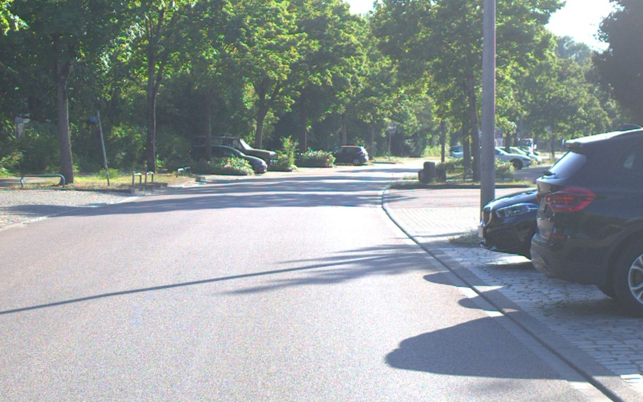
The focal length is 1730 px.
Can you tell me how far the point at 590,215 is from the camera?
15.0 meters

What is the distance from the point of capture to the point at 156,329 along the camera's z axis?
1406 cm

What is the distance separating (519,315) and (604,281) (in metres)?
0.94

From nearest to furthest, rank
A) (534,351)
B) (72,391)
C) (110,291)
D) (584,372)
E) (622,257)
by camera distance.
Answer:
1. (72,391)
2. (584,372)
3. (534,351)
4. (622,257)
5. (110,291)

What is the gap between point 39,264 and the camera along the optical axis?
840 inches

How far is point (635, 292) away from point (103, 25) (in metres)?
40.2

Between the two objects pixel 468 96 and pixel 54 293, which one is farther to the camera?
pixel 468 96

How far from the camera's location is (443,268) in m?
20.7

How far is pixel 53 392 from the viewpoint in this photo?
1059cm

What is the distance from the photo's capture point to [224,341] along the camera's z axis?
43.2 ft

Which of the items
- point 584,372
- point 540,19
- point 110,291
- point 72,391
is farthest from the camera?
point 540,19

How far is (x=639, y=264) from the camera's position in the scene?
49.2 ft

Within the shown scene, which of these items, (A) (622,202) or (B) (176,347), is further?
(A) (622,202)

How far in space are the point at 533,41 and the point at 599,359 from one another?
163ft

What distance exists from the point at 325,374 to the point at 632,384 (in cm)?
200

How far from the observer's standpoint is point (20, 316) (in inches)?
594

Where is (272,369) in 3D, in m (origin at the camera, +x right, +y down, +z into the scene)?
(-0.33, 1.13, 11.66)

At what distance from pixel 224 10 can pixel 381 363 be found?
59592 mm

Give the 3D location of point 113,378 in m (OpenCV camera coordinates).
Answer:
(-1.35, 1.14, 11.22)

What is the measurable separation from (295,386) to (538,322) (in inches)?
175

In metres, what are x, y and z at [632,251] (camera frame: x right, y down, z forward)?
(2.73, 0.44, 15.20)

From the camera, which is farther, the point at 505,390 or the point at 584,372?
the point at 584,372

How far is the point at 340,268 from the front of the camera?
2052 centimetres
